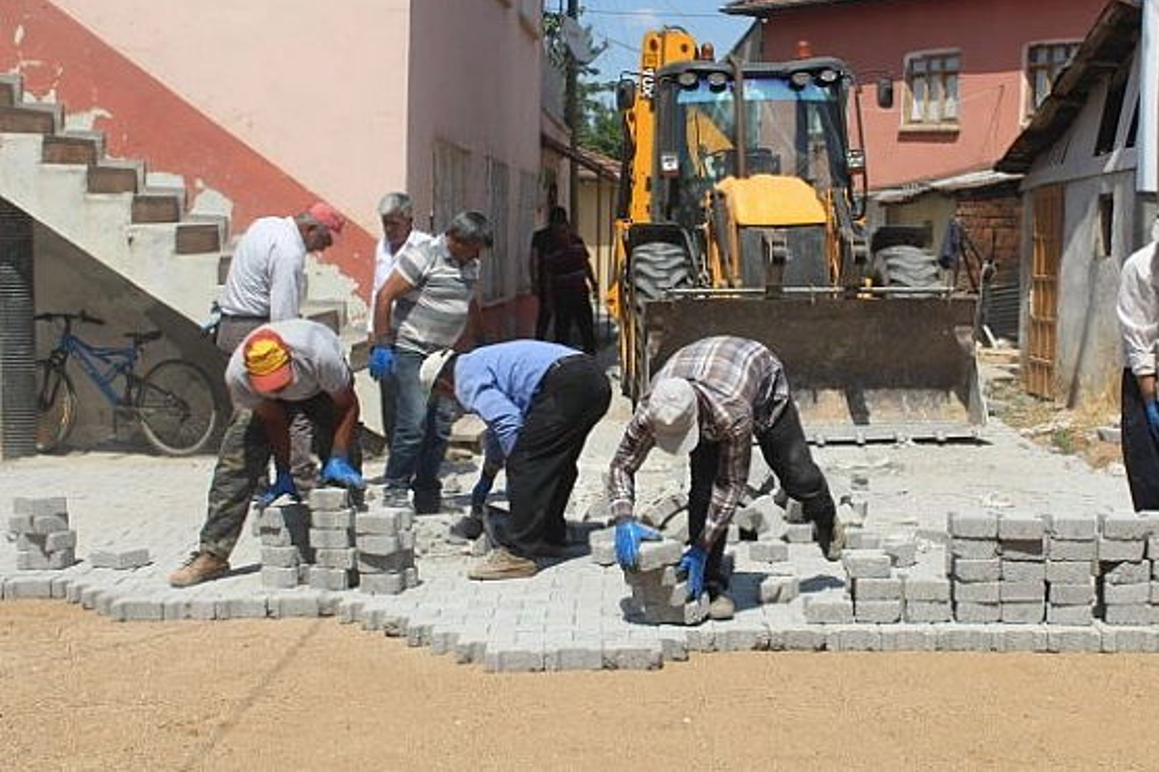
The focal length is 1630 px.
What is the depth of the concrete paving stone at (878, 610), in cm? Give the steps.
Edges: (854, 612), (902, 612)
True span ~ 21.5 cm
Span in the image = 902 - 854 = 48 px
Distance from the camera = focal length * true span / span in the image = 1630 * 21.5 / 48 = 730.1 cm
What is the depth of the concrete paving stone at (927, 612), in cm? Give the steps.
Edges: (903, 612), (953, 613)
True span ~ 22.1 cm
Span in the image = sqrt((953 - 903)**2 + (613 - 612)**2) = 50 px
Distance from the camera = focal length * true span / span in the image = 1630 * 22.1 / 50 = 720.5 cm
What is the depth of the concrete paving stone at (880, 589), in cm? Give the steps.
Edges: (851, 590), (903, 589)
True span ~ 22.8 cm
Span in the image = sqrt((903 - 851)**2 + (590 - 589)**2) = 52 px
Distance from the camera = focal length * true span / span in the image = 1630 * 22.8 / 52 = 714.7 cm
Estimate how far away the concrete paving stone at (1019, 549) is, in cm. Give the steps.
Edges: (997, 550), (1045, 550)
True span ~ 21.1 cm
Span in the image = 1045 - 997 = 48 px
Distance from the camera = focal length * true span / span in the image = 1630 * 21.1 / 48 = 716.5 cm
